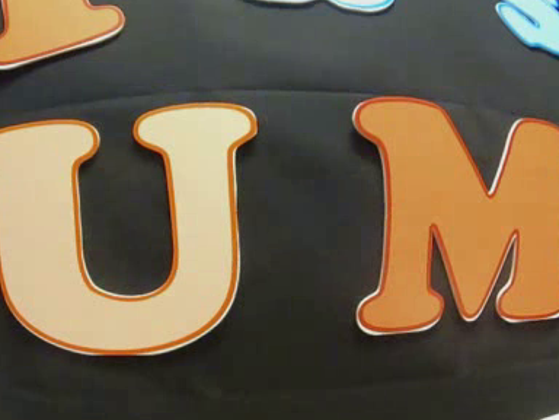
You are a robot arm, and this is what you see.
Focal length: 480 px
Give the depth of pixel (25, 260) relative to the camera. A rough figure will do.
The depth is 46cm.
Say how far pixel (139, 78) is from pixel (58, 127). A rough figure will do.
The distance is about 11cm.
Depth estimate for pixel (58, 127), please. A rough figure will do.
It's roughly 48cm from the lens.
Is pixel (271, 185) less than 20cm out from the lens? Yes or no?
No.
